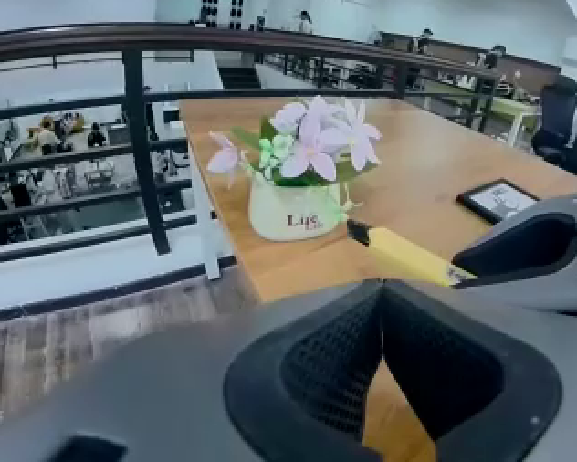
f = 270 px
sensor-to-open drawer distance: not in the image
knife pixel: x=409, y=262
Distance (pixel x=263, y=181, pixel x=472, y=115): 102 in
